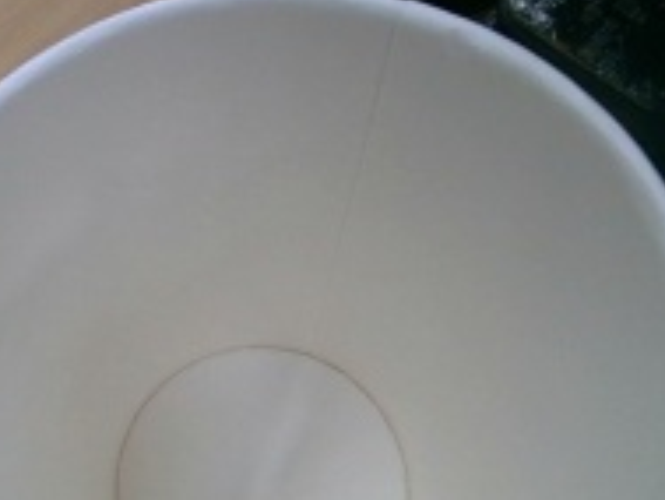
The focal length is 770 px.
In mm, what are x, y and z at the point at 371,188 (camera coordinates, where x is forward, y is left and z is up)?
(95, -4, 7)

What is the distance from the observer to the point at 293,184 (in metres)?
0.097

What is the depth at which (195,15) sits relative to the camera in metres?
0.081

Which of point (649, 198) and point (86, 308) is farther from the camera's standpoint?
point (86, 308)

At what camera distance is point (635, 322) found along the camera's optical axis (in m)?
0.078

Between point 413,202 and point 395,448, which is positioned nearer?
point 413,202

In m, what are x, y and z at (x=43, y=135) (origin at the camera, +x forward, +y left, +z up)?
(0.080, 0.031, 0.013)

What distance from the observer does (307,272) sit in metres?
0.107

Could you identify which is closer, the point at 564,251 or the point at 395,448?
the point at 564,251

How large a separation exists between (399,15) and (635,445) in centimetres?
4.7

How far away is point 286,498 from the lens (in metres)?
0.114

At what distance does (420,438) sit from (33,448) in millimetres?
53

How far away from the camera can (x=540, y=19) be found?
0.409 ft

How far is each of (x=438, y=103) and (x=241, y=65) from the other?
2.1 cm

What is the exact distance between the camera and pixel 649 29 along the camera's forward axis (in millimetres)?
123

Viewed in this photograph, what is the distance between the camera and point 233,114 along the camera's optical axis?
0.089 metres

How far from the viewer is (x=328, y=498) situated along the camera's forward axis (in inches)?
4.47

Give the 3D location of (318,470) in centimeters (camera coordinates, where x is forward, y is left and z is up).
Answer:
(11.6, 0.2, -3.3)

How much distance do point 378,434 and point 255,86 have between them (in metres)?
0.058

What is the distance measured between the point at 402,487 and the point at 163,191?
56 mm

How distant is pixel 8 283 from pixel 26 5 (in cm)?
27.6
